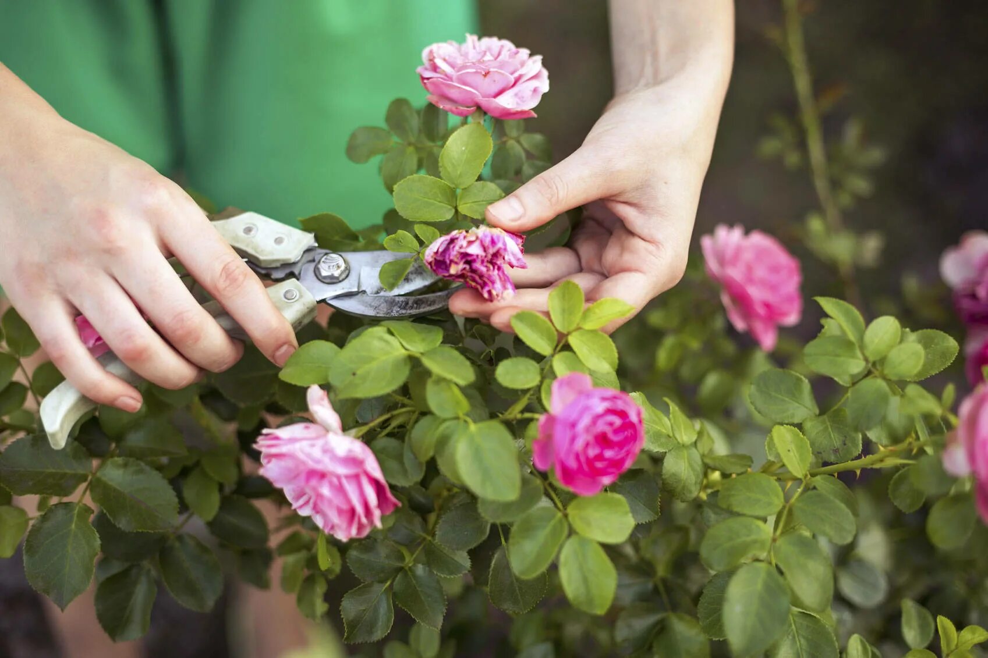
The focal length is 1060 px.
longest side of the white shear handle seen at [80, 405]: 0.129 m
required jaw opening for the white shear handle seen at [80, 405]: 0.017 m
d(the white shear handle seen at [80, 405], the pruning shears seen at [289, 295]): 0.102 m
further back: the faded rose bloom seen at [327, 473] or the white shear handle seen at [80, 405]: The white shear handle
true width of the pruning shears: 0.058 m
